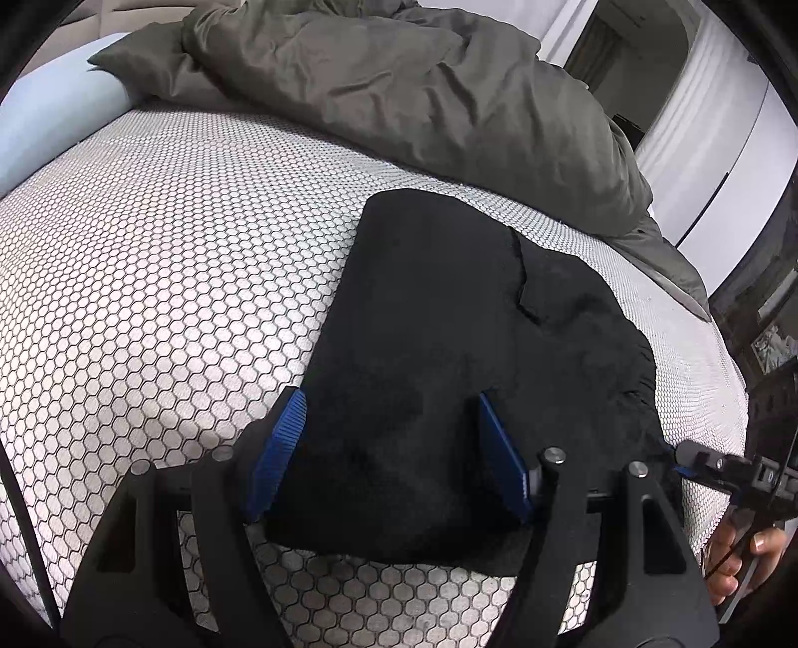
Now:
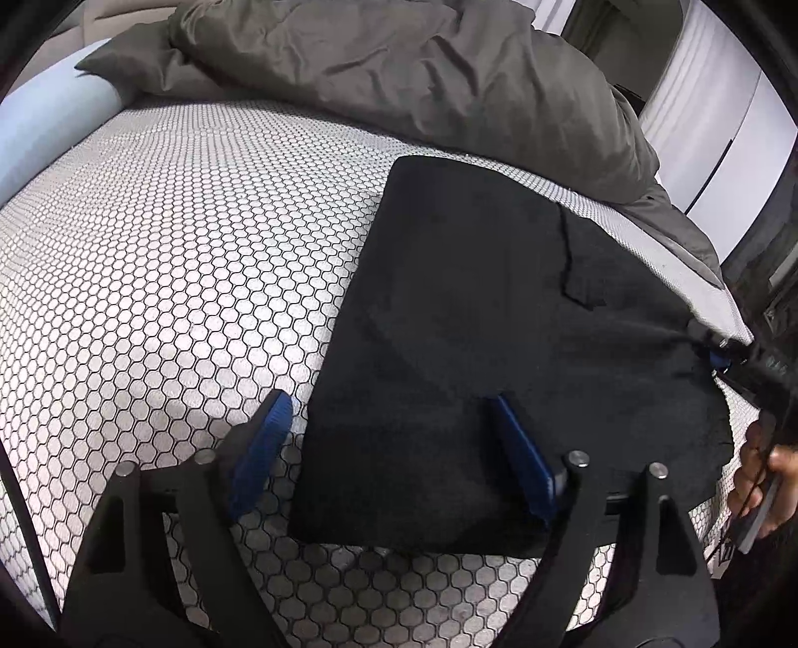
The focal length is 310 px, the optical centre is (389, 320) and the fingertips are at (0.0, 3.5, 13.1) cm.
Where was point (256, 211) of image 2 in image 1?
[252, 233]
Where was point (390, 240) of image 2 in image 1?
[368, 265]
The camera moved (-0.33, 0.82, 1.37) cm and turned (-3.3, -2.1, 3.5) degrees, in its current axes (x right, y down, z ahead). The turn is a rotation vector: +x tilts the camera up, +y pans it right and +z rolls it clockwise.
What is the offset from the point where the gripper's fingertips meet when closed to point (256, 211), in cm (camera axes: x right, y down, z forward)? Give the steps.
Same point in image 1: (252, 233)
Lens distortion: too large to triangulate
Estimated depth ~ 23.3 cm
Right of the camera ~ -11.3 cm
Down from the camera ~ -9.2 cm
From the fingertips = (right, down, depth) - fingertips = (-11.3, -9.2, 23.3) - (0.0, 3.5, 13.1) = (-11.3, -12.7, 10.2) cm
Between the fingers? no
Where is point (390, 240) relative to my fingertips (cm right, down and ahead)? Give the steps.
Same point in image 1: (368, 265)
Lens distortion: too large to triangulate
Estimated depth ~ 17.2 cm
Right of the camera = (x - centre x) * depth / focal length = (390 - 389) * 17.2 / 310 = 0.1 cm
Down from the camera = (y - centre y) * depth / focal length = (240 - 320) * 17.2 / 310 = -4.4 cm
From the fingertips = (right, down, depth) - fingertips = (0.1, -4.4, 17.2) - (0.0, 3.5, 13.1) = (0.1, -7.9, 4.1) cm
Between the fingers? no
